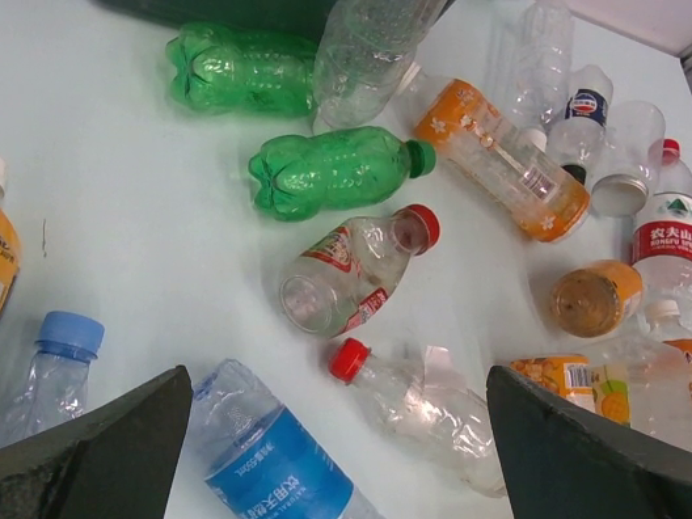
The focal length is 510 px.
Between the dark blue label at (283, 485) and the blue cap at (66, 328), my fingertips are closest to the dark blue label.
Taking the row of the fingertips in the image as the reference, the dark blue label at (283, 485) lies below it.
